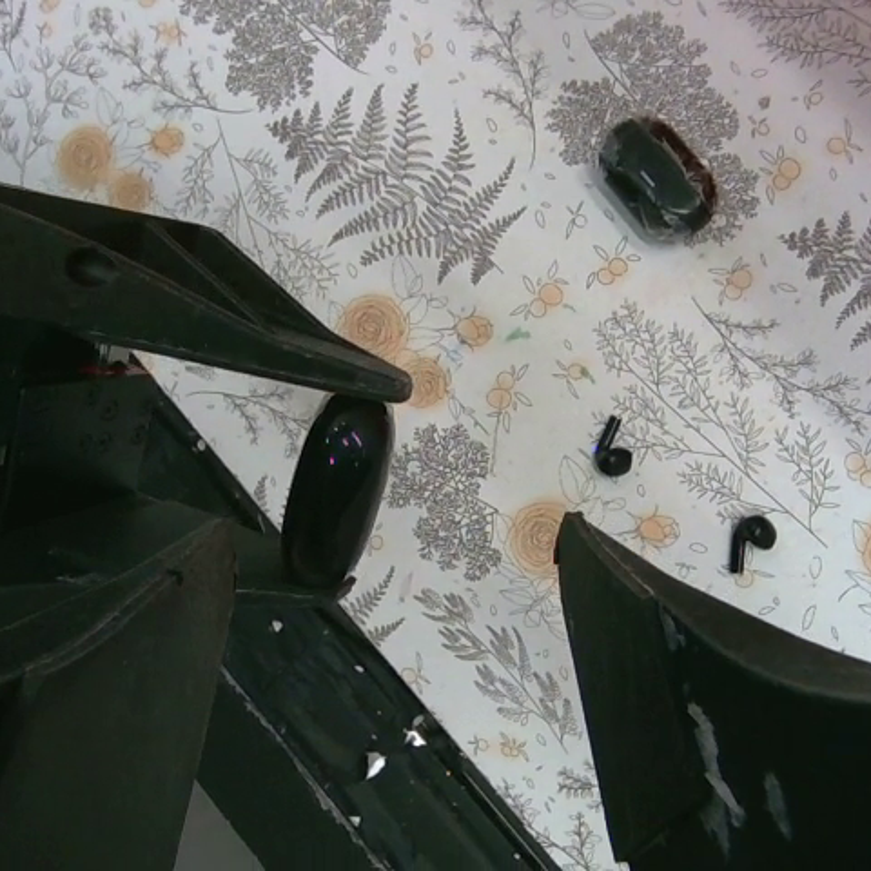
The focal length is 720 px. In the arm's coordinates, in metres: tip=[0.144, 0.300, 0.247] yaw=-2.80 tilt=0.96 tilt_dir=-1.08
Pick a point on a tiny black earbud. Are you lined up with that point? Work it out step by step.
Tiny black earbud: pixel (755, 530)
Spot straight below the gripper: (495, 510)
Error right in the image ≈ 0.126 m
Error up in the image ≈ -0.010 m
Image right, in the arm's axes = (cos(yaw), sin(yaw)) = (cos(-2.80), sin(-2.80)) = (-0.942, -0.335)
Image up, in the arm's axes = (-sin(yaw), cos(yaw)) = (0.335, -0.942)
Move = error right × image right + error up × image up = 0.126 × (-0.942, -0.335) + (-0.010) × (0.335, -0.942) = (-0.122, -0.033) m
Target = tip + move = (0.144, 0.300) + (-0.122, -0.033) = (0.022, 0.267) m
Distance to move = √((-0.122)² + (-0.033)²) = 0.126 m
Lined up (within 0.02 m)? 0.126 ≥ 0.02, so no
